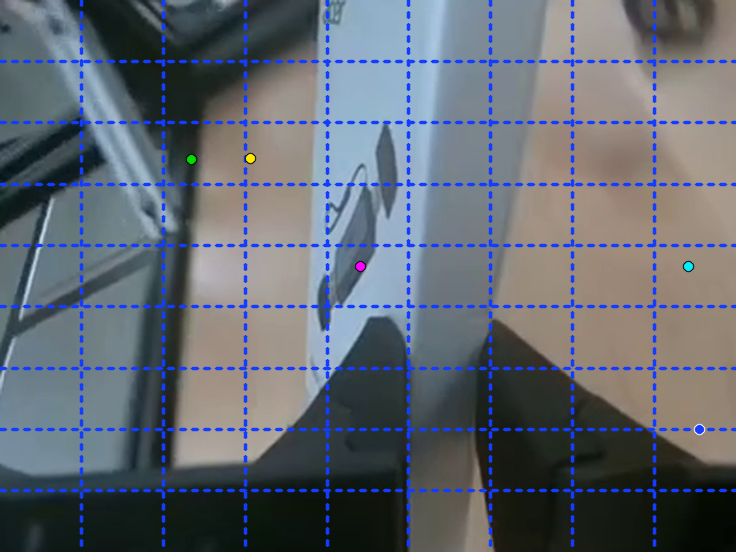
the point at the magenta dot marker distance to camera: 120 millimetres
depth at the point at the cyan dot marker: 186 millimetres
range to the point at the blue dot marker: 163 millimetres
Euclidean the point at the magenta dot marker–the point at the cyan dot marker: 121 millimetres
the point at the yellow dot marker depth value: 348 millimetres
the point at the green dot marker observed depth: 377 millimetres
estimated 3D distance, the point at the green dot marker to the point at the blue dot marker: 314 millimetres
